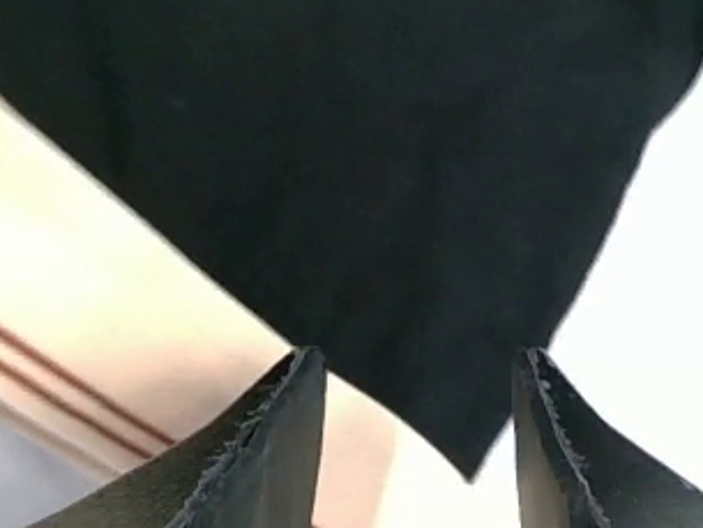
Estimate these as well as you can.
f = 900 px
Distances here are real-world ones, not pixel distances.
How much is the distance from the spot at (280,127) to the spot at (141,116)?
Around 3 cm
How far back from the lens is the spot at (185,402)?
Around 17 cm
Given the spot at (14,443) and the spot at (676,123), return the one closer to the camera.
The spot at (14,443)
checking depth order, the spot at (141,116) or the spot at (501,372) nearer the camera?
The spot at (141,116)
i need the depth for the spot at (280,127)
Around 18 cm
